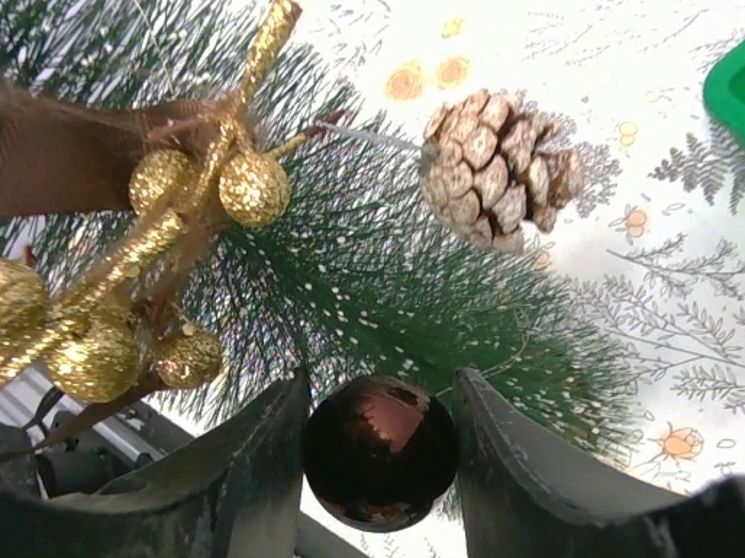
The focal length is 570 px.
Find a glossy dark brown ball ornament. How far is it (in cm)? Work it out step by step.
Pixel: (380, 439)
Edge pixels: (380, 377), (380, 531)
Apparent size = 531 - 377 = 154 px
Physical size ≈ 3.3 cm
Distance = focal length · physical size / apparent size = 570 · 3.3 / 154 = 12.2 cm
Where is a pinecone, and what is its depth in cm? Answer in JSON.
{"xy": [473, 196], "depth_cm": 13.8}
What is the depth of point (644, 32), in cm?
36.1
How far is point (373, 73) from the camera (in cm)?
46.4
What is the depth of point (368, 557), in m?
0.389
